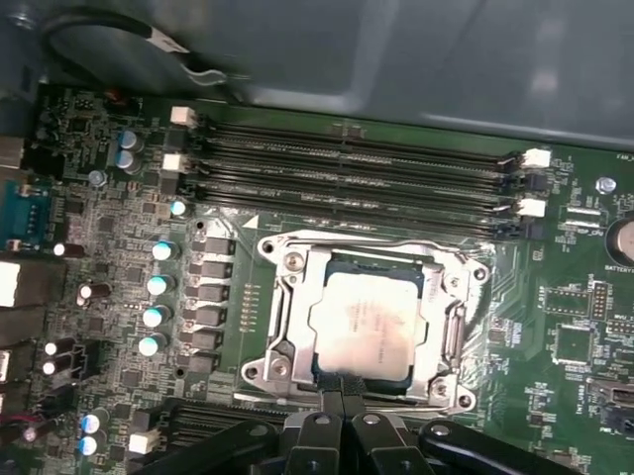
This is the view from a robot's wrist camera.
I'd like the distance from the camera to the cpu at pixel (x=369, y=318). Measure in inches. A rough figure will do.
7
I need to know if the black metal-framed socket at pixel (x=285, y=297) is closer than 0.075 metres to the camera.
no
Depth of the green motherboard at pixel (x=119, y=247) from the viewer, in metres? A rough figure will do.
0.18
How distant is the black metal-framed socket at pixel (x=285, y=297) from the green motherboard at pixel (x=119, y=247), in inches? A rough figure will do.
3
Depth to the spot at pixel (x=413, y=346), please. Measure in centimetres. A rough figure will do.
17
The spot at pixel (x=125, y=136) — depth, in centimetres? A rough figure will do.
17
